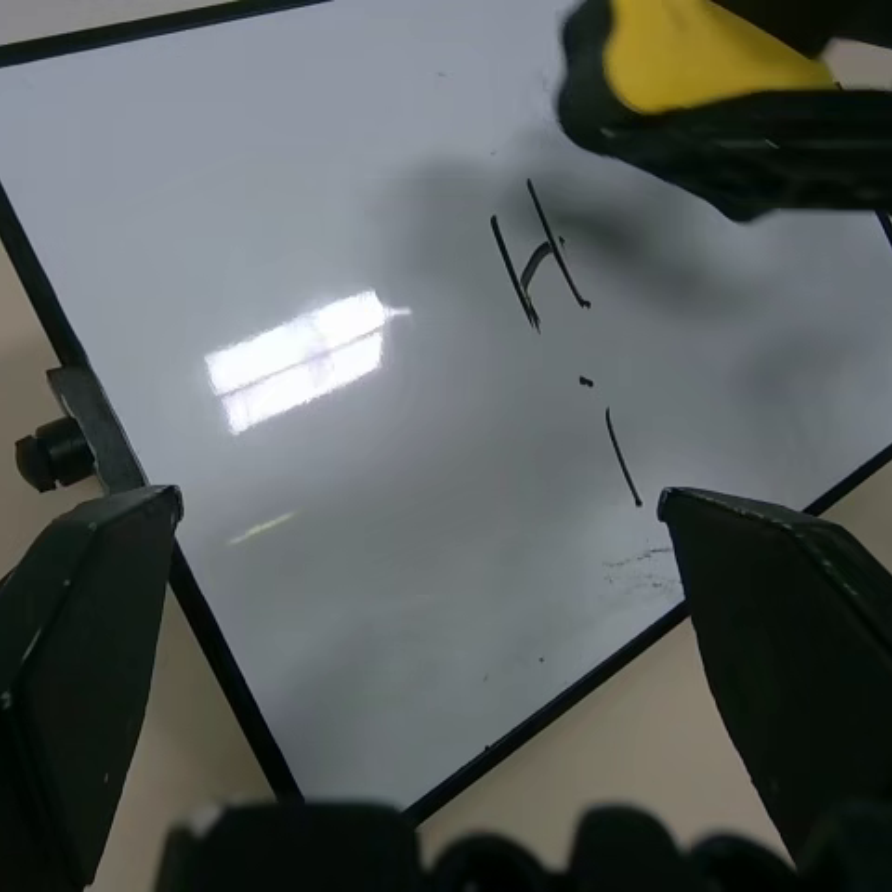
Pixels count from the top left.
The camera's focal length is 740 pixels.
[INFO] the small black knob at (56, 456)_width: 1.3 cm
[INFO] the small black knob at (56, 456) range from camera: 12.9 cm
